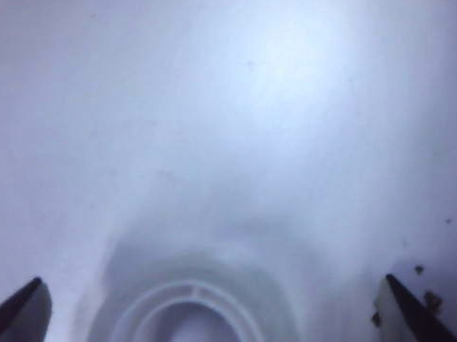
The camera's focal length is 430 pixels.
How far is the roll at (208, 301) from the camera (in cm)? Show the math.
Actual size ≈ 4.6 cm
Opposite edges: (105, 301), (286, 301)
Size in pixels = 286 - 105 = 181 px
Depth = focal length * actual size / size in pixels = 430 * 4.6 / 181 = 10.9 cm
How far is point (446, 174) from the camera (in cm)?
10.2
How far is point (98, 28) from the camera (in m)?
0.12
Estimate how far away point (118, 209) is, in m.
0.11
